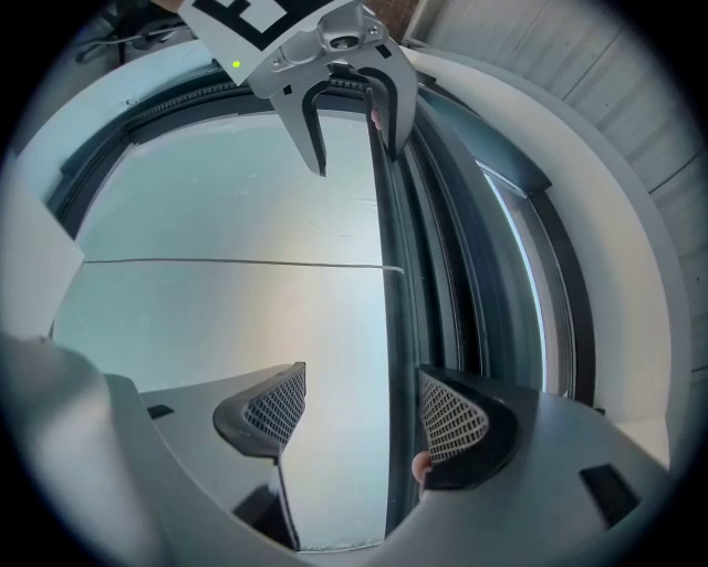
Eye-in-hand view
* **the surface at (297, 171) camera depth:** 20.5cm.
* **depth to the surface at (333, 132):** 25.3cm.
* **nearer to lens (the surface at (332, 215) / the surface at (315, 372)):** The surface at (315, 372).
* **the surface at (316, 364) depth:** 14.3cm.
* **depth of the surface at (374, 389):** 14.6cm.
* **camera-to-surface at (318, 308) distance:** 15.8cm.
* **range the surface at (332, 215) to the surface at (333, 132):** 21.8cm.
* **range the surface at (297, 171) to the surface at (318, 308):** 19.8cm.
